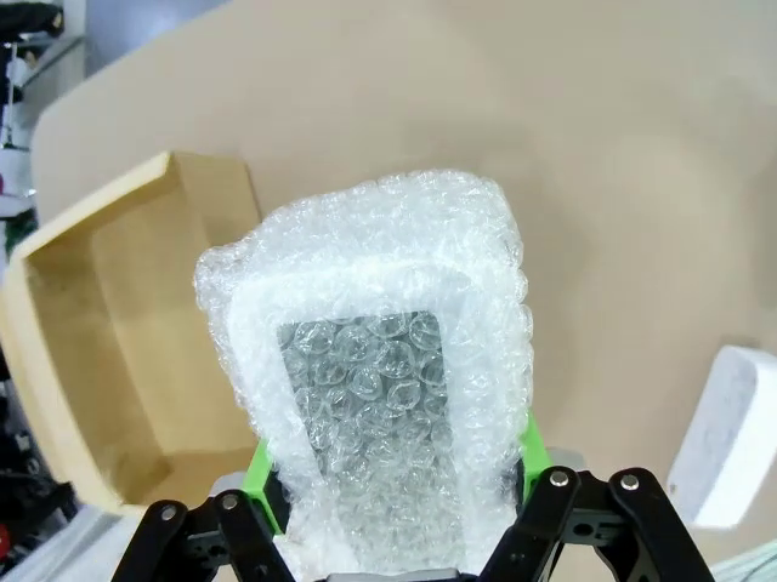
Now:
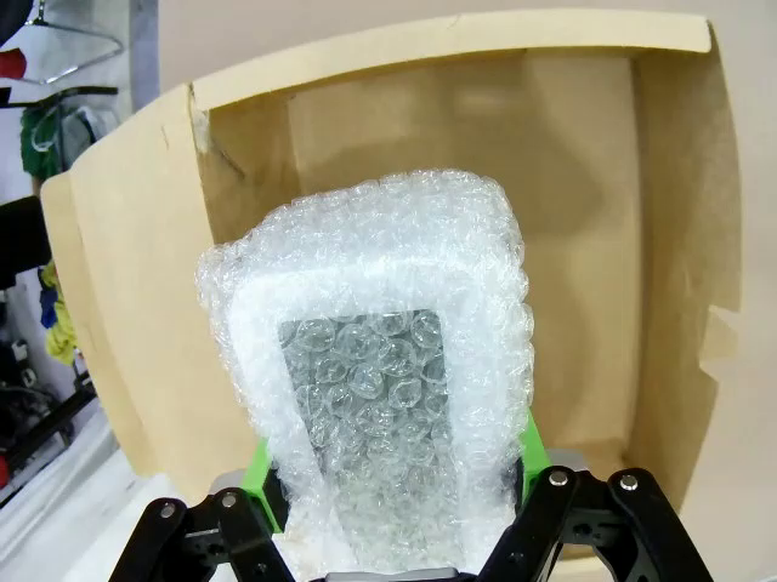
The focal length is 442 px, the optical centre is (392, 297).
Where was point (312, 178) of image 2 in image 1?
[106, 280]
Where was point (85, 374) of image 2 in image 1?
hidden
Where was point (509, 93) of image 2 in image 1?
[180, 210]
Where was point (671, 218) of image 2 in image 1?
hidden
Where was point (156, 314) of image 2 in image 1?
[32, 360]
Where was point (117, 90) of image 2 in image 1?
hidden
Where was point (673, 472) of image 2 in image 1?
hidden
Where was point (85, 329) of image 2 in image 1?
[19, 381]
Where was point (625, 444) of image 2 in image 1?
hidden
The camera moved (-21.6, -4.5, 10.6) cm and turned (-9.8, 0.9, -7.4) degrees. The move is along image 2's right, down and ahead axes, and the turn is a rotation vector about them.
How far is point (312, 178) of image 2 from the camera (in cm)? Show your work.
Match in image 1: (106, 280)
Lens distortion: too large to triangulate
Estimated depth ≈ 22.3 cm
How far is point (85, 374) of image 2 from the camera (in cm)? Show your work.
Match in image 1: hidden, so can't triangulate
Estimated depth ≈ 140.8 cm
